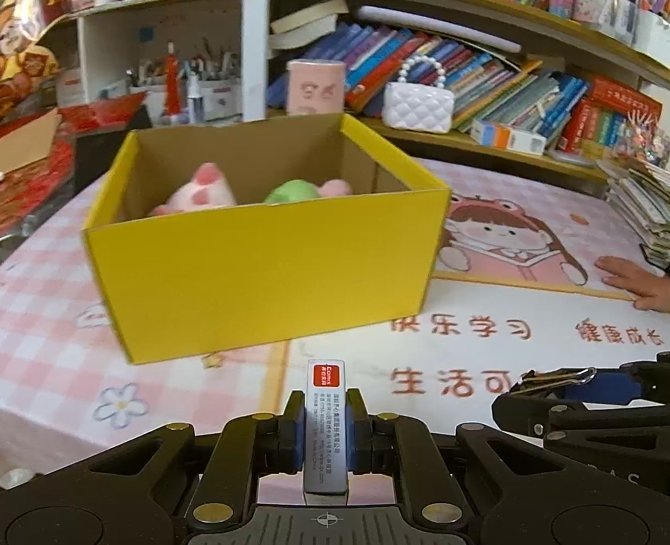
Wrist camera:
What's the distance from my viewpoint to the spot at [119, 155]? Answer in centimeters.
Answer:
Close to 28.2 cm.
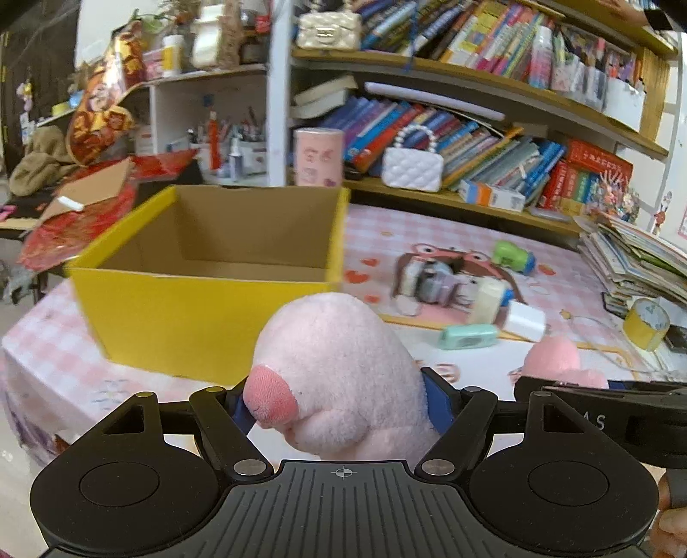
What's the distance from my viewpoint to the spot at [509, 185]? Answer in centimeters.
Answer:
Close to 64.2 cm.
